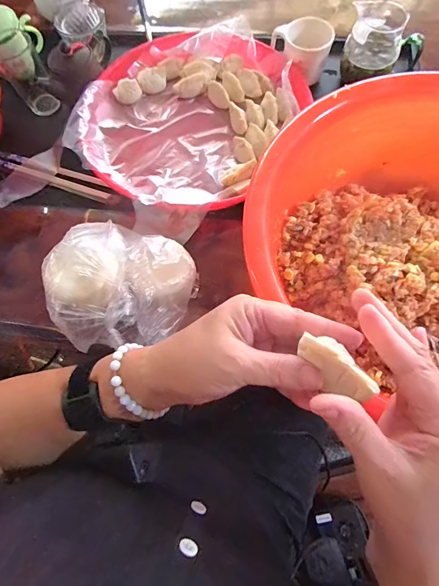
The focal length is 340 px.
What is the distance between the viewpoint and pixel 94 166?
0.50m

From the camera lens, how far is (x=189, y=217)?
471mm

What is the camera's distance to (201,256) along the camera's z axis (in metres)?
0.47

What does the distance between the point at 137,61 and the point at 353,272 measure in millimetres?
527

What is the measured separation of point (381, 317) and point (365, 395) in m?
0.05

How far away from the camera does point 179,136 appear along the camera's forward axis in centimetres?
56.8

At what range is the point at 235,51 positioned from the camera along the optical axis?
582 mm

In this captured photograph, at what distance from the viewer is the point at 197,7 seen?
2.627 feet

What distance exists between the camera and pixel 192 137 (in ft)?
1.87

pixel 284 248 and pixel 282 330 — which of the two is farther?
pixel 284 248

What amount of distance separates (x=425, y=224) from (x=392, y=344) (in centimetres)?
26.1

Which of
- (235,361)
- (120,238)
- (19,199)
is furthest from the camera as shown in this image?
(19,199)

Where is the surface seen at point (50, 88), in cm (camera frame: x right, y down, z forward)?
(-27.8, -33.7, 55.7)

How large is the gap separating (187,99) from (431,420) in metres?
0.61

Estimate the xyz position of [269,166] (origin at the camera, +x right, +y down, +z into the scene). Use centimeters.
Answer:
(5.4, -13.5, 36.2)

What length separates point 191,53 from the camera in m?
0.56

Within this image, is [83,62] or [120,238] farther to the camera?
[83,62]

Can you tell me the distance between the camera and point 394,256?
390 millimetres

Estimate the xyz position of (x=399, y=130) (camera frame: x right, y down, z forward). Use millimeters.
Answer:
(237, -214, 446)

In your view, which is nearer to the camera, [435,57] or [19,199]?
[19,199]

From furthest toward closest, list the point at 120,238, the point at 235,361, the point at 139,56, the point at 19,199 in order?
the point at 139,56, the point at 19,199, the point at 120,238, the point at 235,361

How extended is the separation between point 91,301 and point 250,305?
22.4 centimetres

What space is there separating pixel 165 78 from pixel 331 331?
1.888 ft
